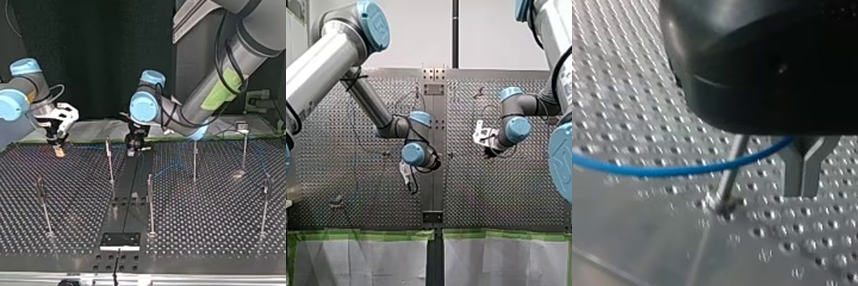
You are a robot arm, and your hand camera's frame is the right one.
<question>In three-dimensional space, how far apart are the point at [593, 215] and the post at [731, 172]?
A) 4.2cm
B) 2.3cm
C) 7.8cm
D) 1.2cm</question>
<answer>C)</answer>
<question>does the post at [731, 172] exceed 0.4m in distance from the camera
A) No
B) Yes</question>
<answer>A)</answer>
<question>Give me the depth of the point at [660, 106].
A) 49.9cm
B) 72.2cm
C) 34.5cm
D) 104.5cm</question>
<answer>C)</answer>
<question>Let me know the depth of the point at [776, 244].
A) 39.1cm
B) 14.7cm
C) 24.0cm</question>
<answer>C)</answer>
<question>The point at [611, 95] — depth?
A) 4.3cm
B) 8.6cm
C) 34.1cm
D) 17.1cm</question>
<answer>C)</answer>
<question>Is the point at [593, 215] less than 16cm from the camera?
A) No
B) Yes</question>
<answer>A)</answer>
